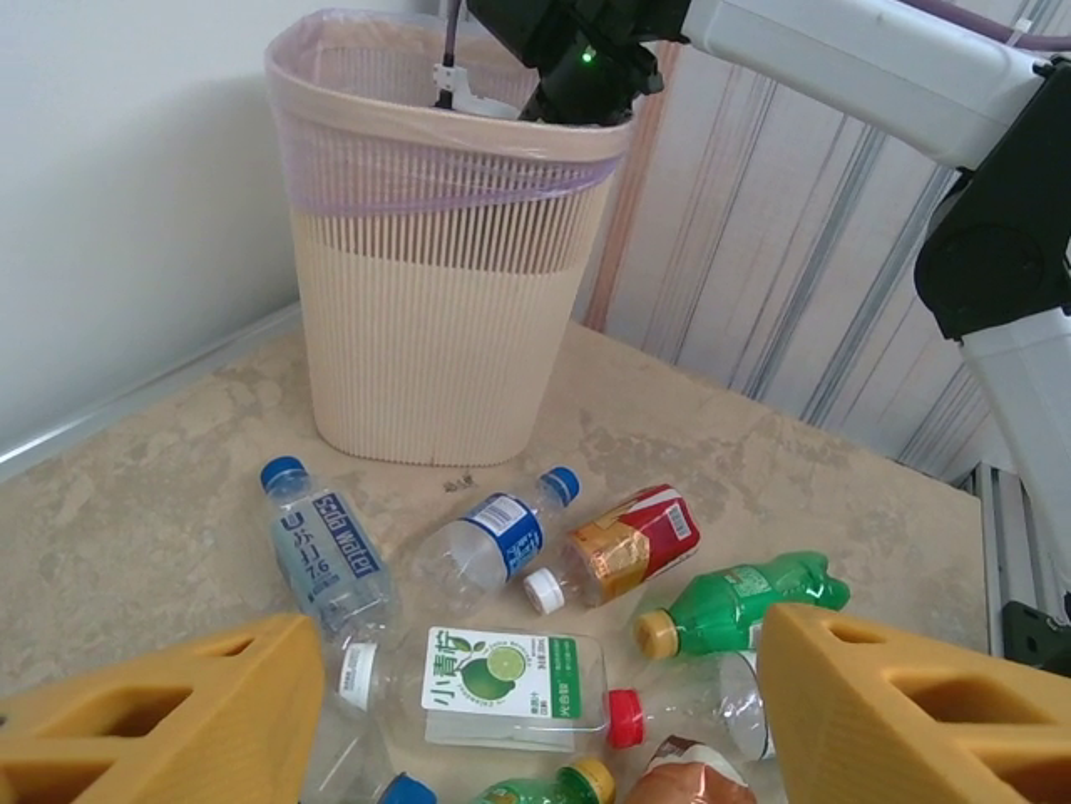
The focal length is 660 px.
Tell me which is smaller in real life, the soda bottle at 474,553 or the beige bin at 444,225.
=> the soda bottle
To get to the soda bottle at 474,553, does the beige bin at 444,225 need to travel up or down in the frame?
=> down
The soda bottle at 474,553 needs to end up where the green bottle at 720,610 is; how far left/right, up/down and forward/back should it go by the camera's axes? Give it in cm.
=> right: 16.4 cm, down: 3.7 cm and back: 0.4 cm
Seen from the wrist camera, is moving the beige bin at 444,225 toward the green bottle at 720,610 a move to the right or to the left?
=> right
